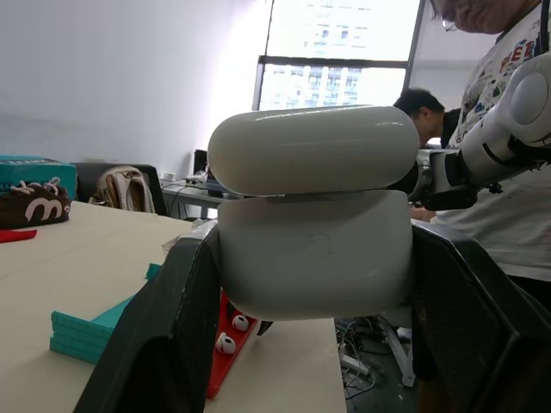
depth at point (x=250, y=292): 0.086 m
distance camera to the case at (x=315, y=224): 0.088 m
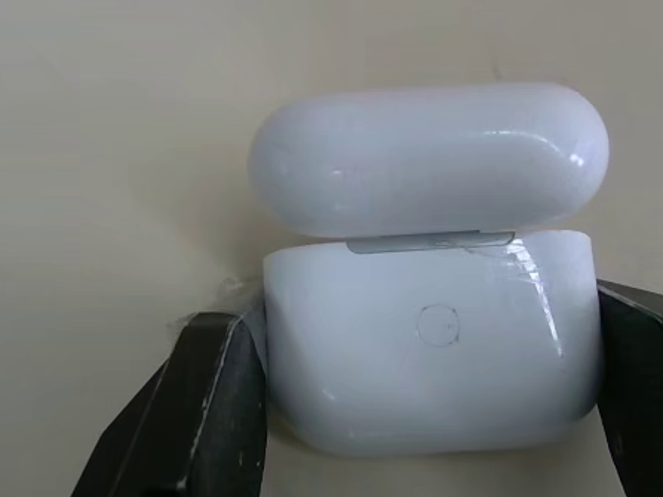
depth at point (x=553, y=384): 0.081 m
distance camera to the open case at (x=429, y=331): 0.083 m
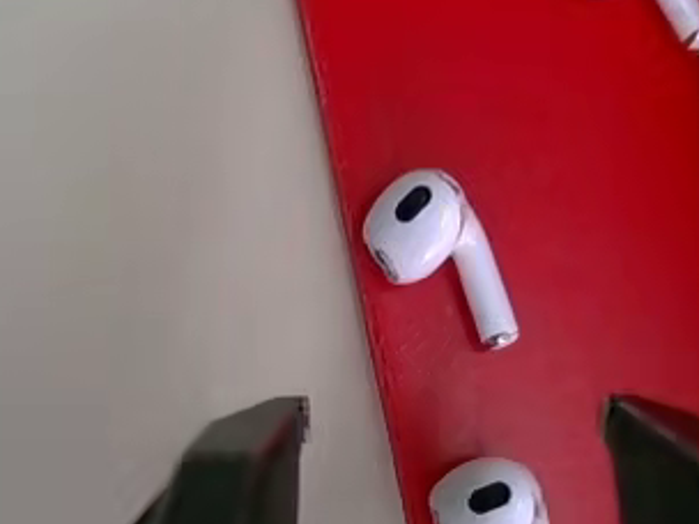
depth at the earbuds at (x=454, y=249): 0.163 m
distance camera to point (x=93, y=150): 0.170 m
